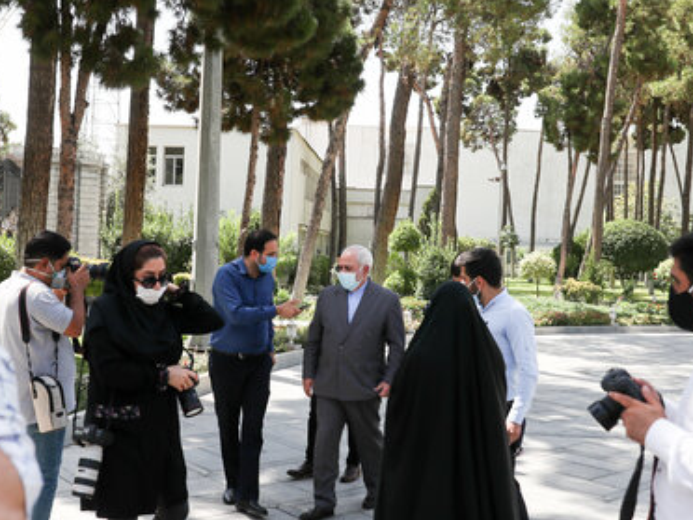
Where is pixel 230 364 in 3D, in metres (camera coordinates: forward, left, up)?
(5.65, 0.80, -0.72)

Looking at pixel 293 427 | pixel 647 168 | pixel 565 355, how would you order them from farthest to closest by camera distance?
pixel 647 168
pixel 565 355
pixel 293 427

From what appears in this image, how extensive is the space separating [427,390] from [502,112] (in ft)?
155

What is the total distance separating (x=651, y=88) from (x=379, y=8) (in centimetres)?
2182

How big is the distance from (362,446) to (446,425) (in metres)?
2.50

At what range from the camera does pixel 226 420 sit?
5639 mm

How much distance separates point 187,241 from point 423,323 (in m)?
20.0

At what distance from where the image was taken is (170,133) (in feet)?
125

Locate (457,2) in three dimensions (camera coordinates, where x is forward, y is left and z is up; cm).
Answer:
(1809, -242, 564)

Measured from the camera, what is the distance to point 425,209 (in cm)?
4437

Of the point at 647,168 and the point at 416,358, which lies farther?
the point at 647,168

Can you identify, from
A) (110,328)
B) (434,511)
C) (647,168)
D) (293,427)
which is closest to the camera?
(434,511)

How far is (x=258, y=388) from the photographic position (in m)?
5.65

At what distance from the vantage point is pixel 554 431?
8652 millimetres

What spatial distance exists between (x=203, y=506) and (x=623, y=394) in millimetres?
3828

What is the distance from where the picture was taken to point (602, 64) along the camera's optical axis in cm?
3562

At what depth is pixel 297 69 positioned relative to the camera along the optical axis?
16.0 metres

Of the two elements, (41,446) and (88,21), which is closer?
(41,446)

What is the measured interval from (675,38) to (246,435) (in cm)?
3021

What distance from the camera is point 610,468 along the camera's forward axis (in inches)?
283

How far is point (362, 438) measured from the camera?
18.1 feet

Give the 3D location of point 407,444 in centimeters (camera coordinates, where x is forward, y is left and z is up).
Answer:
(322, -23, -72)

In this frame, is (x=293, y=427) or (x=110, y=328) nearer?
(x=110, y=328)
